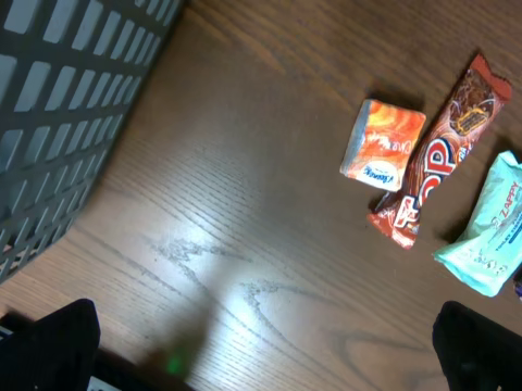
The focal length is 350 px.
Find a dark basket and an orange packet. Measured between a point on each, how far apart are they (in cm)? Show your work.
Dark basket: at (33, 66), depth ≈ 16.5 cm
Orange packet: at (387, 126), depth ≈ 30.9 cm
Difference in the image plane ≈ 21.7 cm
Depth difference = 30.9 − 16.5 = 14.4 cm
Distance = √(difference in the image plane² + depth difference²) = √(21.7² + 14.4²) = 26.0 cm
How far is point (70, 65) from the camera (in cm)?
19.4
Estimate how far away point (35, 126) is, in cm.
19.4
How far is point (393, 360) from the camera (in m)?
0.394
